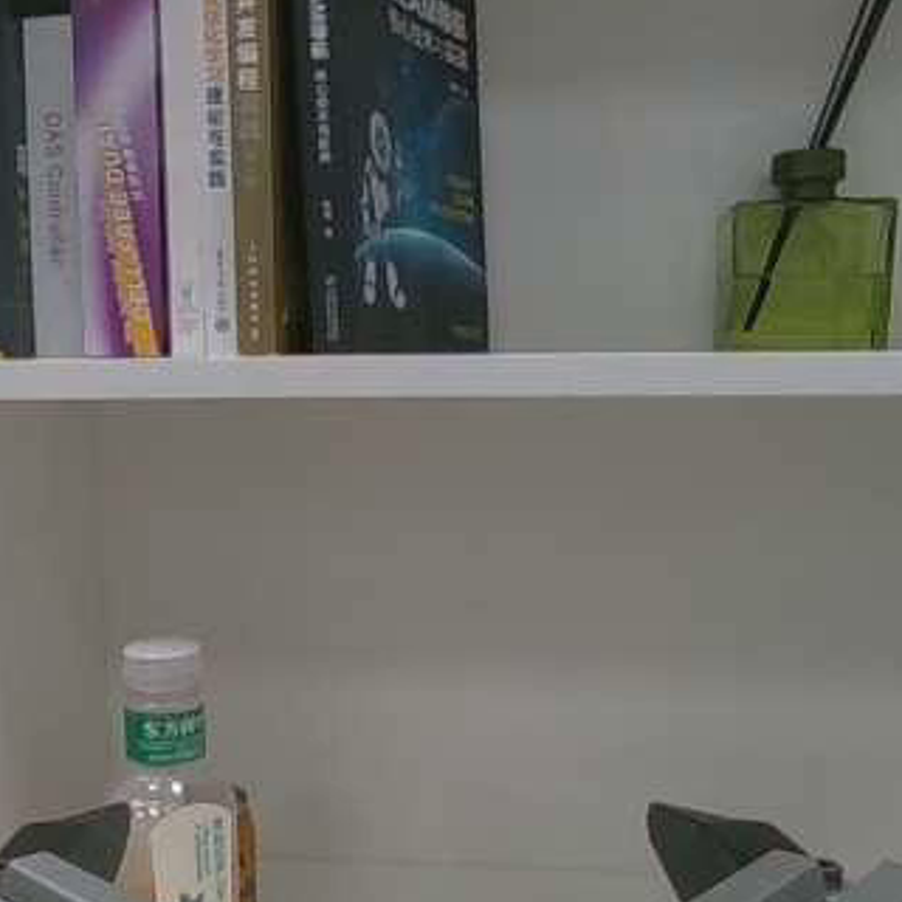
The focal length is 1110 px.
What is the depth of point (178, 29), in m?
0.523
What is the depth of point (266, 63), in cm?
50.0
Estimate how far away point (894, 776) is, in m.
0.724
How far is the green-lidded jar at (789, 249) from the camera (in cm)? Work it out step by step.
True size ≈ 9.0 cm
Opposite edges: (732, 245), (892, 257)
Apparent size = √((892 - 732)² + (257 - 245)²) = 160 px
Distance from the camera = focal length · true size / apparent size = 1110 · 9.0 / 160 = 62.4 cm
